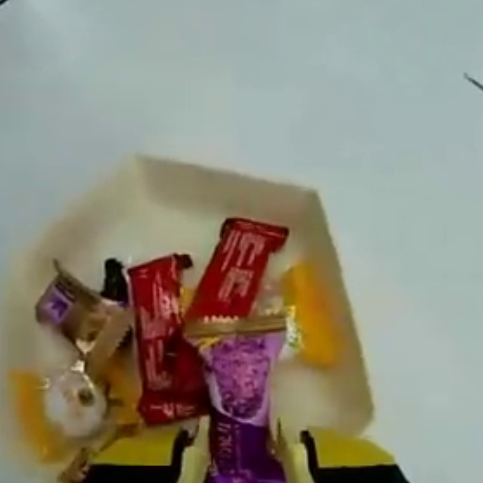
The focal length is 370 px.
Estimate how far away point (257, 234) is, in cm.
19.2
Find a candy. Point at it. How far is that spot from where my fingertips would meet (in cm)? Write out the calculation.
Where the fingertips would meet: pixel (278, 422), depth ≈ 12.8 cm
Candy: pixel (227, 289), depth ≈ 17.0 cm
Ahead = object depth - fingertip depth = 17.0 - 12.8 = 4.2 cm
Right of the fingertips ≈ -2.1 cm
Down from the fingertips ≈ -4.8 cm
Distance = √(ahead² + right² + down²) = √(4.2² + (-2.1)² + (-4.8)²) = 6.7 cm
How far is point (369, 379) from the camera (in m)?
0.143
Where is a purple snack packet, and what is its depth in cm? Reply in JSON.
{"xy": [246, 480], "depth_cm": 12.2}
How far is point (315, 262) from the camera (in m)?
0.180
